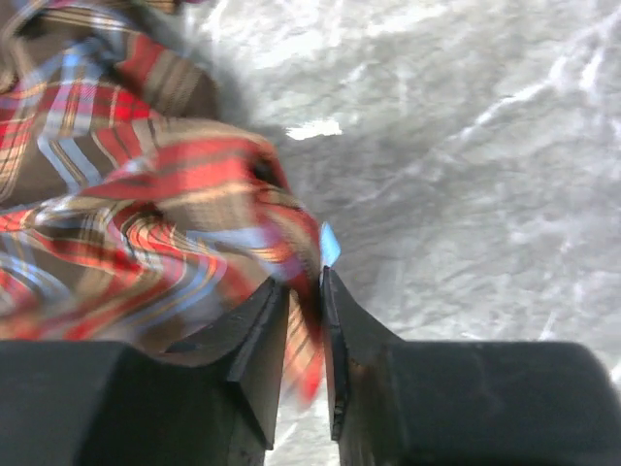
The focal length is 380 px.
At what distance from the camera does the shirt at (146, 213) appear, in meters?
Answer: Around 0.21 m.
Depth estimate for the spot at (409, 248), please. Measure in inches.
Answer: Around 9 in.
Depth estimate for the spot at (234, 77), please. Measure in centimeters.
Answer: Around 25 cm.
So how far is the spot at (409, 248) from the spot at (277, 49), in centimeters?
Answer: Around 15 cm.
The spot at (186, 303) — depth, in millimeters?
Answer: Around 208 mm.
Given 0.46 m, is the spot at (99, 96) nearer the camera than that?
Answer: Yes.
